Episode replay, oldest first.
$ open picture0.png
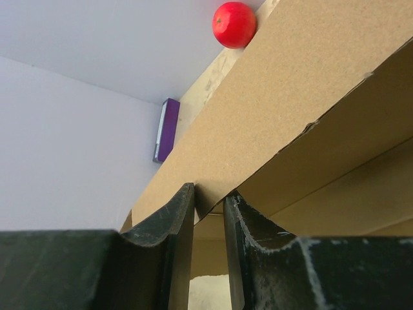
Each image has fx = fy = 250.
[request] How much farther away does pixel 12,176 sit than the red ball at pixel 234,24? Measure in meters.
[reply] I'd say 0.141 meters.
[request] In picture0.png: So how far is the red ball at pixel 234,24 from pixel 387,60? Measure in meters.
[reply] They're about 0.409 meters apart.
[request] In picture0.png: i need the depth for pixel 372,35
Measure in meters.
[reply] I'd estimate 0.079 meters.
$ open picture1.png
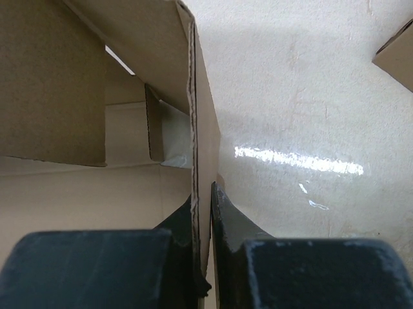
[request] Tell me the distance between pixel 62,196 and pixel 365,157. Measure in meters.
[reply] It comes to 0.278 meters.
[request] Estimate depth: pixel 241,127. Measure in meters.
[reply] 0.226 meters or so.
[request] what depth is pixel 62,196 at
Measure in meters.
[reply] I'd say 0.243 meters.
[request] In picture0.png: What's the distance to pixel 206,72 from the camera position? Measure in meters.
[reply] Around 0.625 meters.
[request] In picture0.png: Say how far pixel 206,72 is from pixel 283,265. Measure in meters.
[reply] About 0.625 meters, straight-line.
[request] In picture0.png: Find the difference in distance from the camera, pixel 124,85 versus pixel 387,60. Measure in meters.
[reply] By about 0.638 meters.
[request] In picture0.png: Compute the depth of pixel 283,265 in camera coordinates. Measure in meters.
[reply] Approximately 0.045 meters.
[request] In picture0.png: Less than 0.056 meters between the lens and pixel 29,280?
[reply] Yes
